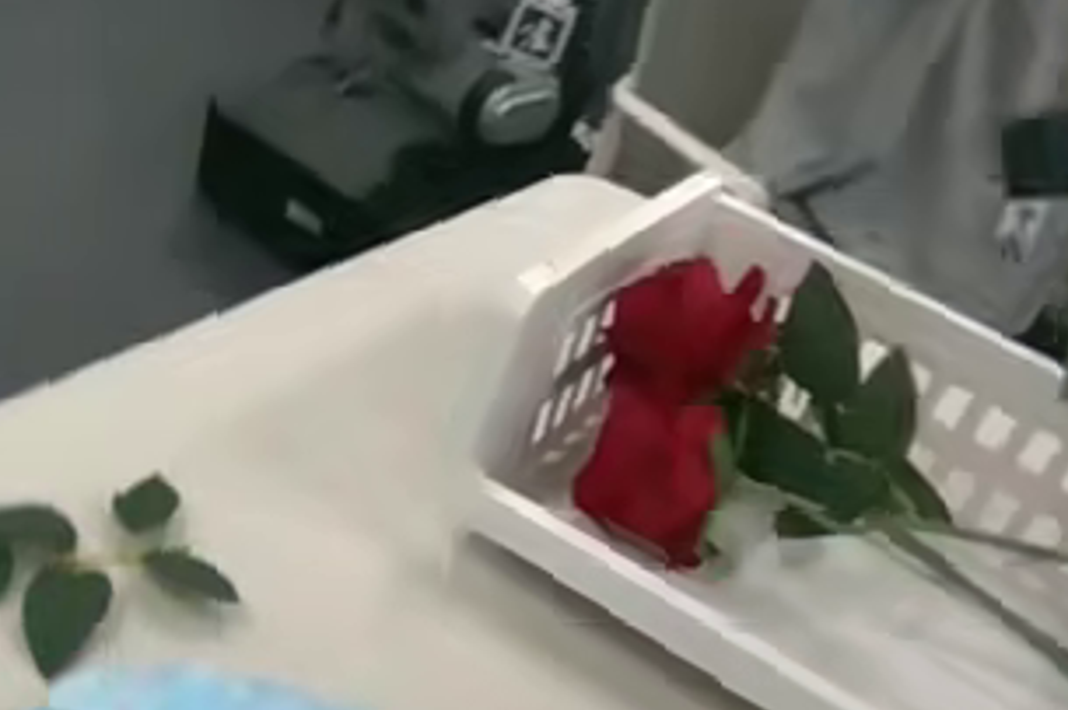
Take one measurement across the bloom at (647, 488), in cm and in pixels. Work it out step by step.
True size ~ 6.4 cm
Opposite edges: (631, 536), (676, 407)
Apparent size = sqrt((676 - 631)**2 + (536 - 407)**2) = 137 px
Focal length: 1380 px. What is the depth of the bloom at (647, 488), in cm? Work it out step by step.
Distance from the camera = focal length * true size / apparent size = 1380 * 6.4 / 137 = 64.5 cm
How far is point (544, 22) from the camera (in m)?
2.028
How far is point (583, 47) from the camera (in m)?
2.130
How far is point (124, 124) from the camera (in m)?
2.661
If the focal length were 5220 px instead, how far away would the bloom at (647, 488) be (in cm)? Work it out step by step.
Distance from the camera = focal length * true size / apparent size = 5220 * 6.4 / 137 = 243.9 cm
